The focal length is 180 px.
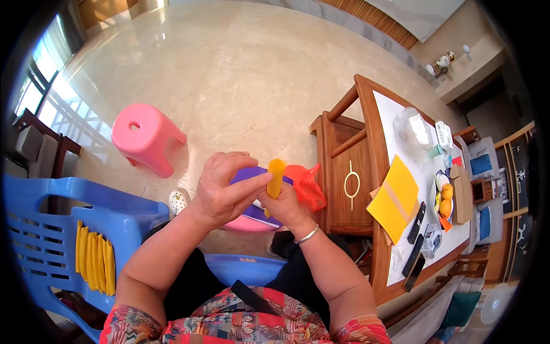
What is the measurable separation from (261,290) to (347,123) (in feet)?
2.84

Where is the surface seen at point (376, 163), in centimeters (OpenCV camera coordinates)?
(32.4, -3.9, 48.6)

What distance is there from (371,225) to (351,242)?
29.3cm

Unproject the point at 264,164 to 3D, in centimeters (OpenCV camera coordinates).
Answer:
(-4.7, -6.4, 98.4)

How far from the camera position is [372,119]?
52.5 cm

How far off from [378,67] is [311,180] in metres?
1.63

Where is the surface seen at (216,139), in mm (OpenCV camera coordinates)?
(-328, -209, 970)

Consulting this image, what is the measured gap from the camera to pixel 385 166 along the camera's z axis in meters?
0.49

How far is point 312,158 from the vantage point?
40.07 inches

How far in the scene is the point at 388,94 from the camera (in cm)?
60.4

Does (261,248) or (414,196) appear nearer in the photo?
(414,196)

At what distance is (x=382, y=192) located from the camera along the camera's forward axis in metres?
0.44

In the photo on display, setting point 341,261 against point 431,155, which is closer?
point 341,261

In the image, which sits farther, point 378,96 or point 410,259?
point 378,96

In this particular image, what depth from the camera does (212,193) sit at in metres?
0.25

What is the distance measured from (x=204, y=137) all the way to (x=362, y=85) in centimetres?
86.8

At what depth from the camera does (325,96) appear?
1.19 metres

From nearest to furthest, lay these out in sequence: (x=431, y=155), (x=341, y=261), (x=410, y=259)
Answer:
(x=341, y=261) → (x=410, y=259) → (x=431, y=155)

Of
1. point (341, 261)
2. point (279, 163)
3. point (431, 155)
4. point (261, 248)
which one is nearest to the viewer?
point (279, 163)

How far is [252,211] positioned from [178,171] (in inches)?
22.71

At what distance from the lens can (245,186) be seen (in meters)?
0.26

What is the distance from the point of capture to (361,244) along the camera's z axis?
74.8cm

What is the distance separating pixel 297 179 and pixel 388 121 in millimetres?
479
